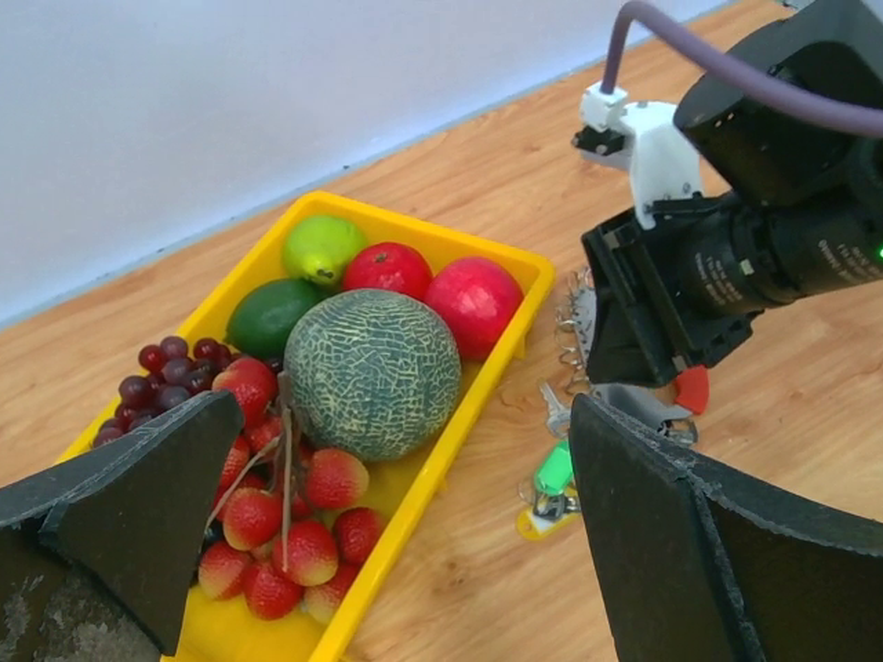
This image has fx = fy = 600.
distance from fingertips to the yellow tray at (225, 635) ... 12.4 inches.
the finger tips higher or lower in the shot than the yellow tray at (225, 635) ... Higher.
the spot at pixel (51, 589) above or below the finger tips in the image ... Below.
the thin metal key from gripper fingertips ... 12.9 inches.
